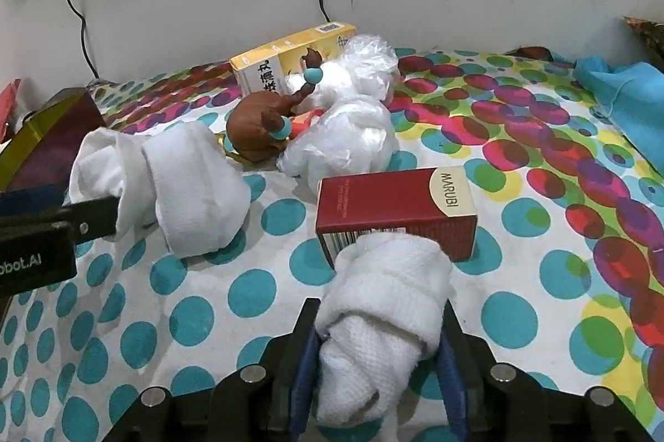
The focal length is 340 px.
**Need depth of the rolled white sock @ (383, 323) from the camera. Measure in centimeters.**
Its depth is about 8.8 cm.

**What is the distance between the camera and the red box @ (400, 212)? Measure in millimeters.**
124 mm.

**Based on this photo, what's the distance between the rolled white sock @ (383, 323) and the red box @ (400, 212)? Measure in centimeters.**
Approximately 4.8 cm.

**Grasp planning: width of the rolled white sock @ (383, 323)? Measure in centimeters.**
Probably around 3.4 cm.

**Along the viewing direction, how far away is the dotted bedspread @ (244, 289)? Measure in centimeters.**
The depth is 14.1 cm.

